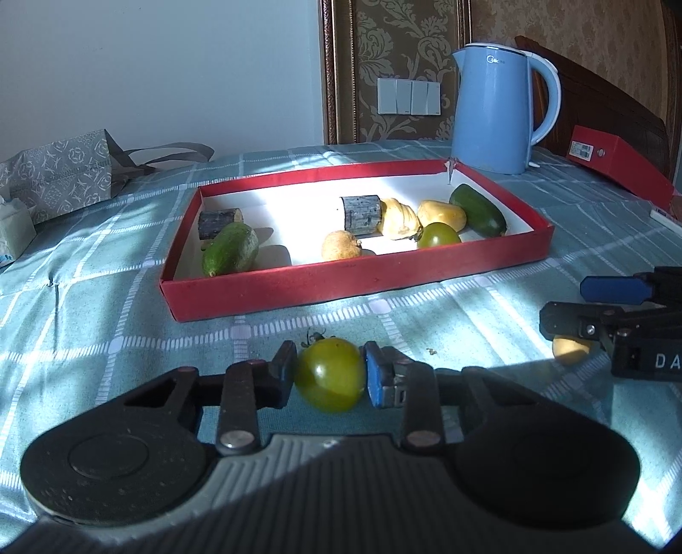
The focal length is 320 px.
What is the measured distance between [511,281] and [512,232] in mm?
83

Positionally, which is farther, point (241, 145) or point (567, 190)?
point (241, 145)

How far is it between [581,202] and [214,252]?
1.660 feet

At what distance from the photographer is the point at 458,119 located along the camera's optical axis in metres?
0.494

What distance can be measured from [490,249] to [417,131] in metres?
0.613

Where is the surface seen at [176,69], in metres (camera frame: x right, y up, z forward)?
(-0.345, 0.445, 0.539)

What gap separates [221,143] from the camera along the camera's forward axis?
2.143ft

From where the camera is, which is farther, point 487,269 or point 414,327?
point 487,269

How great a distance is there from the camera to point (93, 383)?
0.144 metres

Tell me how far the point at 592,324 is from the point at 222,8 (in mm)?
800

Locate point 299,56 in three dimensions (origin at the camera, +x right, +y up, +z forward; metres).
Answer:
(-0.073, 0.477, 0.589)

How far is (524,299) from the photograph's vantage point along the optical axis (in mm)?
203

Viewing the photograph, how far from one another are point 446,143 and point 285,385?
2.190 ft

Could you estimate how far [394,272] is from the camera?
0.205 metres

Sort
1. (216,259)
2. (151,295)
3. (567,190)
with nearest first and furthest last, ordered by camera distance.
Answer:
(216,259), (151,295), (567,190)

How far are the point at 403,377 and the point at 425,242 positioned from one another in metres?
0.141

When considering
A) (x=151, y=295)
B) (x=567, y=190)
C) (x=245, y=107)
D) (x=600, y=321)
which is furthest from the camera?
(x=245, y=107)

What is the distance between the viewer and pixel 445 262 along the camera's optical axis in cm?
21.0

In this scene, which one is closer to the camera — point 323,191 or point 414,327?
point 414,327

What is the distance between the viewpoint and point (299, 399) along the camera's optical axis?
148 mm

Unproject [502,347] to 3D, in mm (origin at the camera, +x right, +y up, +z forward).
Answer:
(104, -47, 169)

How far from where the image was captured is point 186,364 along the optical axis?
0.543ft

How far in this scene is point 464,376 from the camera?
89 millimetres
